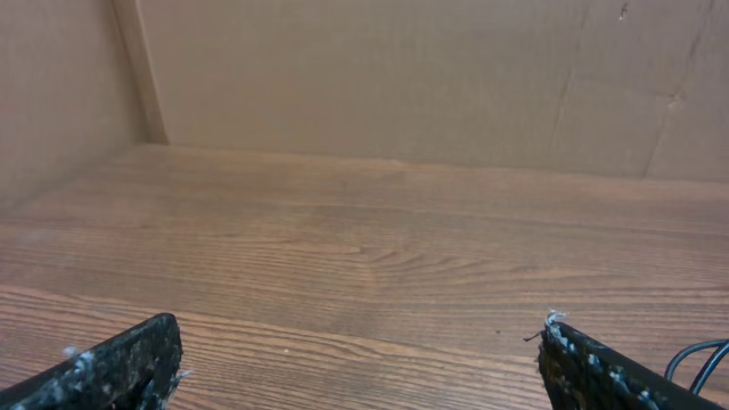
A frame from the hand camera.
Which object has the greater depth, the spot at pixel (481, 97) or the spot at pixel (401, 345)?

spot at pixel (481, 97)

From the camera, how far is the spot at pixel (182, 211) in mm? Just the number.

482

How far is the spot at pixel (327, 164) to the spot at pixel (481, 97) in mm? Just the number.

261

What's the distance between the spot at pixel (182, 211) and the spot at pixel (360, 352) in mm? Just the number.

321

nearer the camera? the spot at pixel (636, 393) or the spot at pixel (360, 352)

spot at pixel (636, 393)

